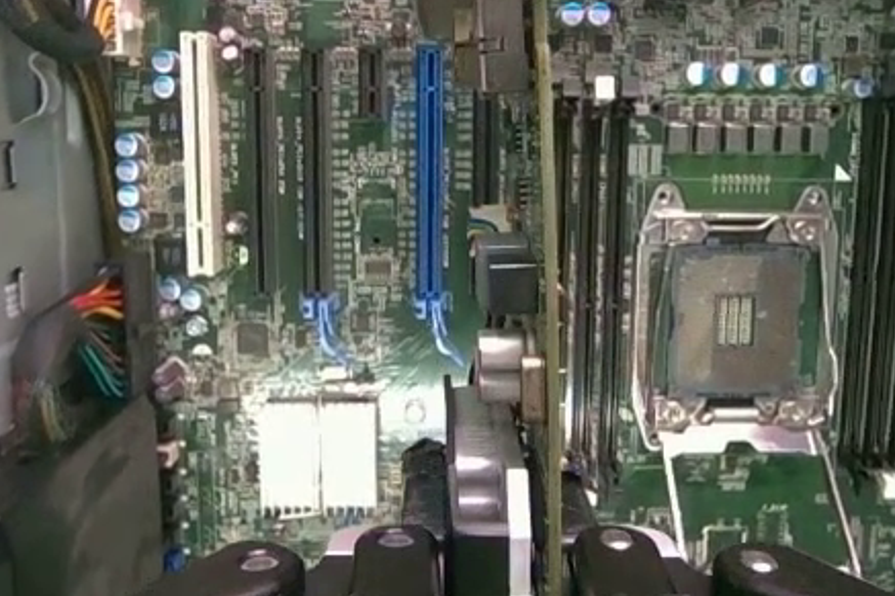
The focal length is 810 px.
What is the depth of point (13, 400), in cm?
23.7
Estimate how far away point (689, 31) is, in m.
0.292
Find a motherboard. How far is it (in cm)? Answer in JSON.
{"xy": [771, 93], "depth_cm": 29.4}
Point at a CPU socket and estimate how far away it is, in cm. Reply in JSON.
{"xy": [734, 363], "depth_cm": 30.5}
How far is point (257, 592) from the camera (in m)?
0.092
